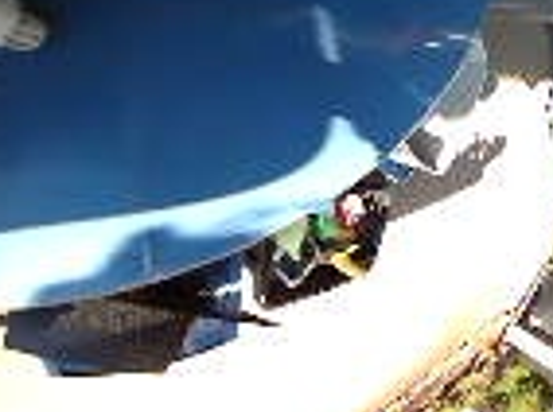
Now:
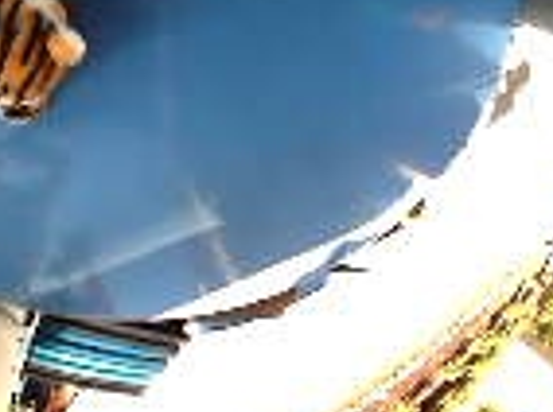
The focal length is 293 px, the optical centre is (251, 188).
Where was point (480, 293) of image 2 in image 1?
[434, 360]
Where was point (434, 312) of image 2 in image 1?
[382, 376]
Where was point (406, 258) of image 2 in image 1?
[354, 320]
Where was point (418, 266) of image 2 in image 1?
[367, 329]
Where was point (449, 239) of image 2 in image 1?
[403, 302]
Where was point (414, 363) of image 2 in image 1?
out of view
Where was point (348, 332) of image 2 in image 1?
[283, 397]
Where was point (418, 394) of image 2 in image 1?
out of view
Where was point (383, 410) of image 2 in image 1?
out of view
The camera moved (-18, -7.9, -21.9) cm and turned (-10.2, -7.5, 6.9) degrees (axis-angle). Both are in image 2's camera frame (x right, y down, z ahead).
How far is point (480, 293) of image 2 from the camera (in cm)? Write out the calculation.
In image 1: (434, 360)
Lens distortion: too large to triangulate
Estimated depth ≈ 404.1 cm
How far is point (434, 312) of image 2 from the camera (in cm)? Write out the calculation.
In image 1: (382, 376)
Lens distortion: too large to triangulate
Estimated depth ≈ 346.8 cm
